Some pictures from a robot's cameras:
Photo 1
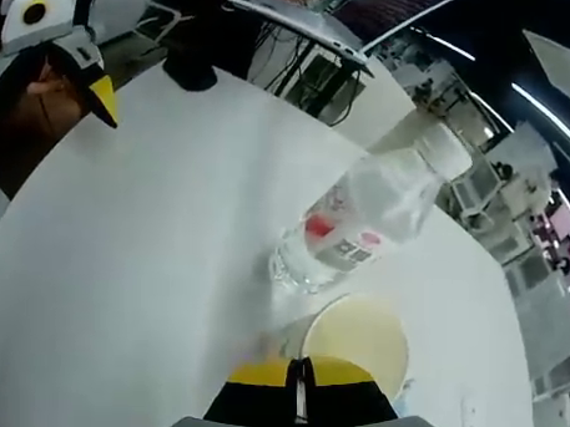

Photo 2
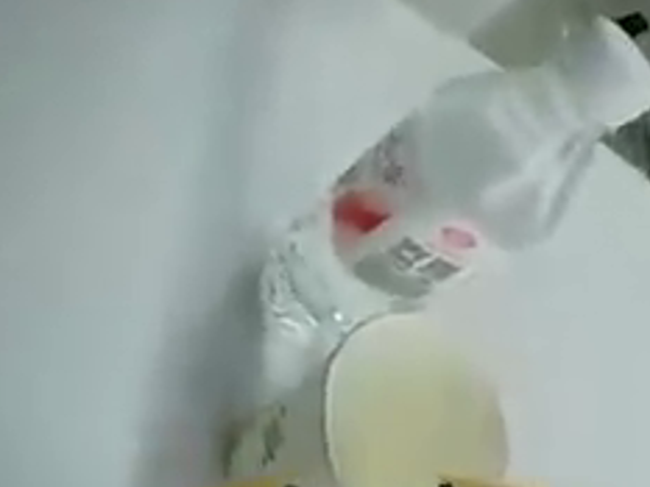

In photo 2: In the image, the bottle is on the right.
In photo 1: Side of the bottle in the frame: right.
